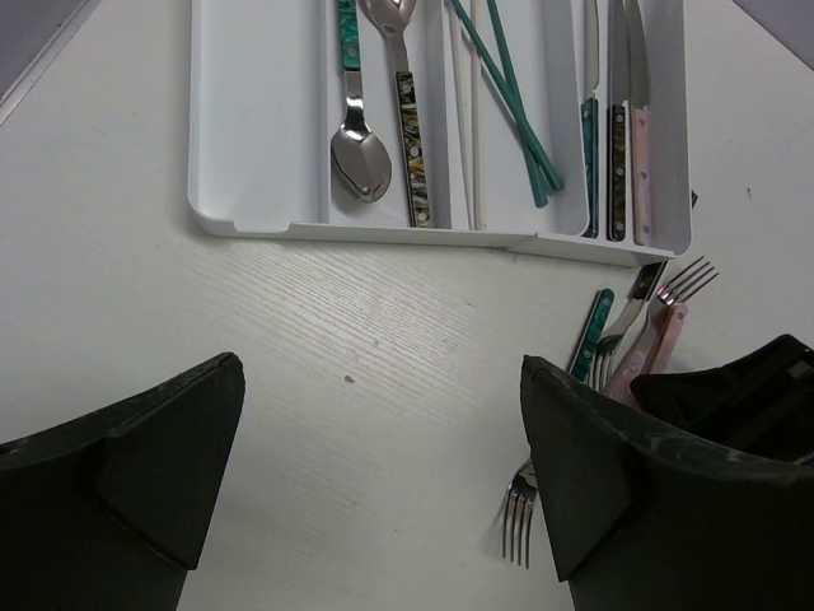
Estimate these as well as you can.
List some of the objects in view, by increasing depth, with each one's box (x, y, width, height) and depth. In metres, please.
silver spoon: [331, 0, 61, 202]; 0.329 m
white cutlery tray: [188, 0, 504, 266]; 0.331 m
silver spoon: [364, 0, 68, 228]; 0.345 m
silver fork: [502, 458, 36, 111]; 0.352 m
green chopstick: [449, 0, 116, 192]; 0.373 m
green chopstick: [487, 0, 61, 209]; 0.377 m
silver fork: [586, 262, 80, 131]; 0.400 m
green handled knife: [581, 0, 19, 238]; 0.407 m
silver fork: [605, 257, 115, 150]; 0.419 m
black handled knife: [608, 0, 22, 242]; 0.419 m

